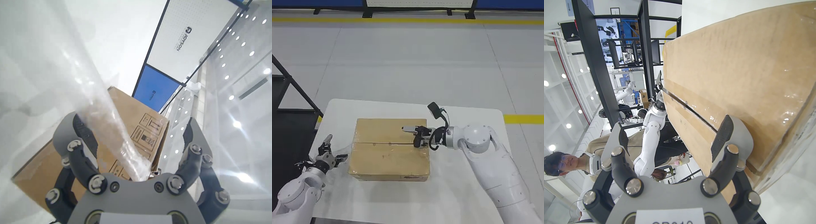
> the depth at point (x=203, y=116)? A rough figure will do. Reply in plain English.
I'd estimate 610 centimetres.
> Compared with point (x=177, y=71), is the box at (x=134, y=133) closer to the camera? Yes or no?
yes
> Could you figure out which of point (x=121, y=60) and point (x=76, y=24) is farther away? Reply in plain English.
Point (x=121, y=60), it's more distant.
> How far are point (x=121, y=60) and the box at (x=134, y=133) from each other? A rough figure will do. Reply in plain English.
Looks like 17 centimetres.
